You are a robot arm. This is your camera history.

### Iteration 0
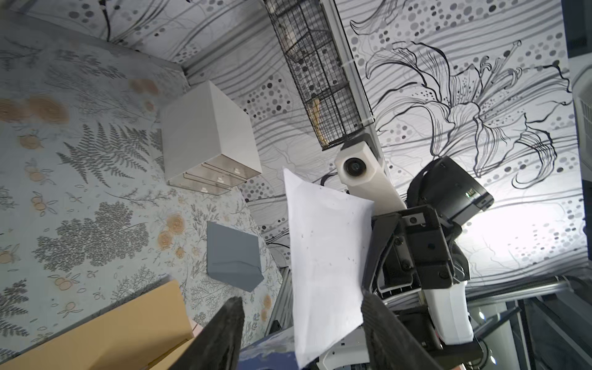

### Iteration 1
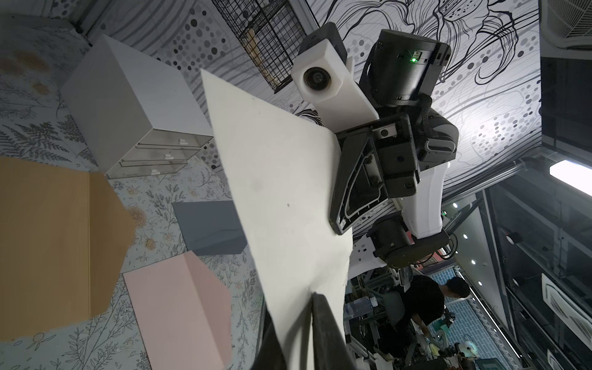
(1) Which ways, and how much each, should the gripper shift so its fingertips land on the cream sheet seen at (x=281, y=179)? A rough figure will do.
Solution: Left: 1 cm; up: 5 cm; forward: 2 cm
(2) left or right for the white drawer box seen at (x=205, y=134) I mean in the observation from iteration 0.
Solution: Left
